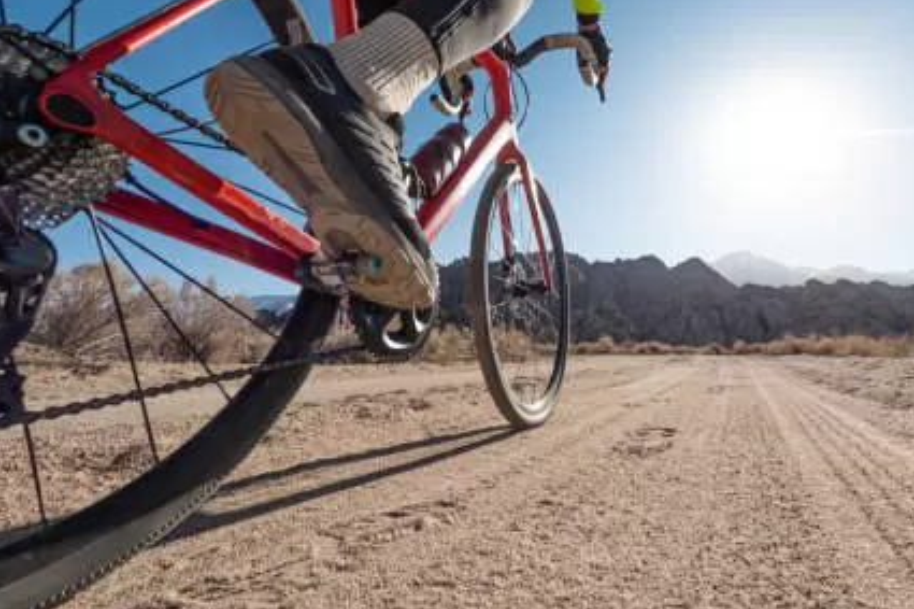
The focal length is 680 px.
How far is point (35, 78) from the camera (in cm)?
55.6
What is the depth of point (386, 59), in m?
0.563
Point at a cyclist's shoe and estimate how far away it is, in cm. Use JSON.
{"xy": [330, 164], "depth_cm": 52.5}
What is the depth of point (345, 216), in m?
0.548
